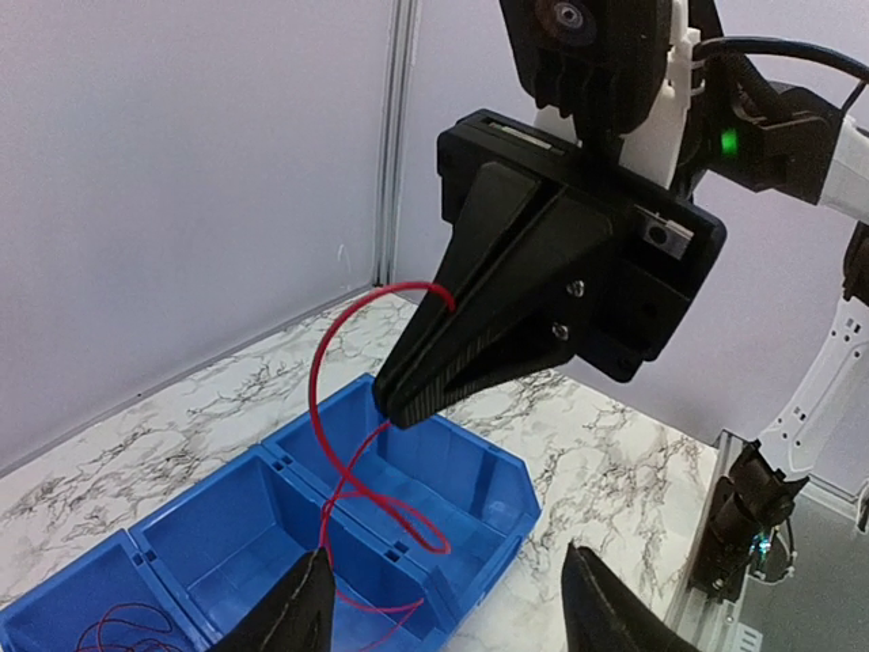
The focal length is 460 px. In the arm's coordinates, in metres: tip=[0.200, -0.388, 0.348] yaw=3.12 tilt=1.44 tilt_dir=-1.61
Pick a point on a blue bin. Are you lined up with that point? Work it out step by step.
Blue bin: at (106, 590)
Where the gripper would land if lowered straight down: below the image
Gap right in the image ≈ -0.258 m
Gap up in the image ≈ 0.065 m
Image right, in the arm's axes = (cos(yaw), sin(yaw)) = (cos(3.12), sin(3.12)) = (-1.000, 0.022)
Image up, in the arm's axes = (-sin(yaw), cos(yaw)) = (-0.022, -1.000)
Move = gap right * image right + gap up * image up = -0.258 * (-1.000, 0.022) + 0.065 * (-0.022, -1.000) = (0.257, -0.071) m
New position = tip + move = (0.200, -0.388) + (0.257, -0.071) = (0.457, -0.459) m
Distance to move = sqrt(0.257^2 + (-0.071)^2) = 0.267 m
Lined up (within 0.02 m)? 0.267 >= 0.02, so no
